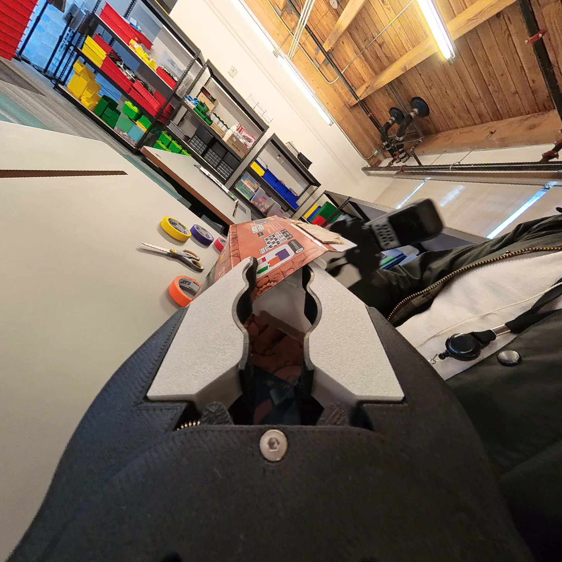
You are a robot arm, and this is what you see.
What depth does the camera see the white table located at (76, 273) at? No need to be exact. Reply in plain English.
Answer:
0.4 m or so.
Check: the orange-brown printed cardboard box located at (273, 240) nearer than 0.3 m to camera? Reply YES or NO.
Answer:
YES
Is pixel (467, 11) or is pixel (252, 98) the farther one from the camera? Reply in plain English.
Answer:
That would be pixel (252, 98).
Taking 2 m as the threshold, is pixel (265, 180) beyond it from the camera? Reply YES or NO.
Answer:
YES
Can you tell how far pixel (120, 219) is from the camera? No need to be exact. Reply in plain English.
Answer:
Close to 0.6 m.
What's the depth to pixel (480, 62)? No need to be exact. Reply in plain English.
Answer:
Close to 2.4 m.
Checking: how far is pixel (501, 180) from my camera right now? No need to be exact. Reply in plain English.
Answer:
Looks like 2.4 m.
